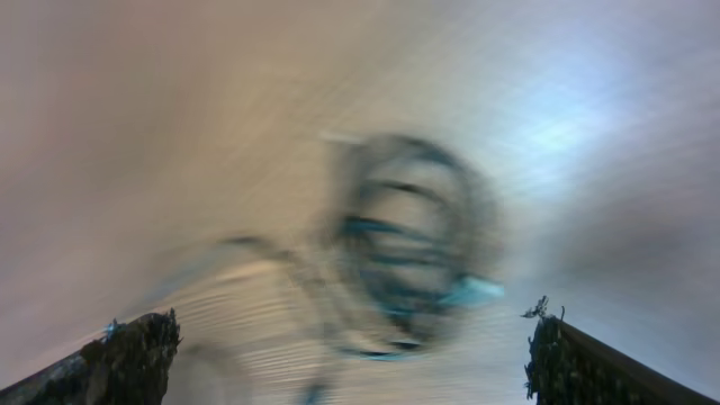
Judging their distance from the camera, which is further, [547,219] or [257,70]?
[257,70]

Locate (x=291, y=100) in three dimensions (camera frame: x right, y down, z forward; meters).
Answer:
(-0.054, -0.083, 0.303)

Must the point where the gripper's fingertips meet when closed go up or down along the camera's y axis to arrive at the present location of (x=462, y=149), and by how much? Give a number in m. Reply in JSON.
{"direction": "up", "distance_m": 0.068}

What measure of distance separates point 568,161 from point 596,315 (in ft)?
0.290

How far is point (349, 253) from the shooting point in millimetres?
285

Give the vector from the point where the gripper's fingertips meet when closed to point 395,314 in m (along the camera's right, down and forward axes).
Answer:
(0.029, 0.049, 0.174)

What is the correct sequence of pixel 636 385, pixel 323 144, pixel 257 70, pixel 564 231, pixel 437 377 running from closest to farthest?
pixel 636 385
pixel 564 231
pixel 437 377
pixel 323 144
pixel 257 70

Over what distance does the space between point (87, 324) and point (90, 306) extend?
0.109ft

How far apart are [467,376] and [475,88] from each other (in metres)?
0.189

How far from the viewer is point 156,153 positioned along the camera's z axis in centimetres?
40.5

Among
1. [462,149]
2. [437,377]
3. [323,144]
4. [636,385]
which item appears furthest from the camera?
[323,144]

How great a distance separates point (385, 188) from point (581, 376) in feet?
0.644

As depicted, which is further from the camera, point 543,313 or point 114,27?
point 114,27

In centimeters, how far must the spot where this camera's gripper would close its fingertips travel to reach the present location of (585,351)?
5.2

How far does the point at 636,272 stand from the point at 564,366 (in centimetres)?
15.2

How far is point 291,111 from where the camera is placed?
0.996 ft

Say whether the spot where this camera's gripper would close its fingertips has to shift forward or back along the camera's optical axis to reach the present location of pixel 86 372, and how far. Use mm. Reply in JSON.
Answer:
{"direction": "back", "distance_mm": 30}

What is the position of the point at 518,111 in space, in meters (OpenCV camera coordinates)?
(0.096, -0.053, 0.217)

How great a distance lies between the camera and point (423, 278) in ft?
0.837

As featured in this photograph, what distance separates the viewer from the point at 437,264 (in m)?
0.249

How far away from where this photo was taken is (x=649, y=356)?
0.193 metres

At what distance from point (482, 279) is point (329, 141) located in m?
0.151

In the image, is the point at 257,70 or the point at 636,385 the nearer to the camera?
the point at 636,385

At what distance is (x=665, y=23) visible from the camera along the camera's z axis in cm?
18.0

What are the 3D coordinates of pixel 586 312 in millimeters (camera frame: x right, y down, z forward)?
(131, 64, 206)

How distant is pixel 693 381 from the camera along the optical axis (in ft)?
0.606

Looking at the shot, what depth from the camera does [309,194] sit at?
300 mm
